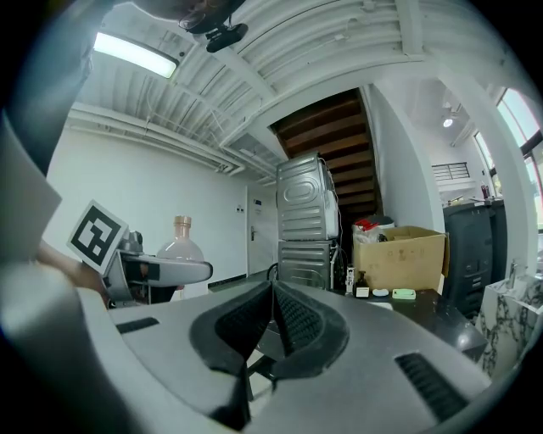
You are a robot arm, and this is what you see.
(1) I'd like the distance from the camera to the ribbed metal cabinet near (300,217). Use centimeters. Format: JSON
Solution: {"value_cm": 115.2}
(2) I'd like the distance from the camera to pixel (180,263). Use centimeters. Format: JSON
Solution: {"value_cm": 12.7}
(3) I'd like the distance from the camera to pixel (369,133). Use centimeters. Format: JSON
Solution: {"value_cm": 125.3}
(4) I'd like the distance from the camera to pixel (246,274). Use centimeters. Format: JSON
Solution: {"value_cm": 266.0}
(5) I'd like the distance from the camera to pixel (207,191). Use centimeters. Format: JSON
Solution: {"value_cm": 219.3}
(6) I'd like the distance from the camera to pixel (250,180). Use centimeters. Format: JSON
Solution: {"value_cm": 308.9}
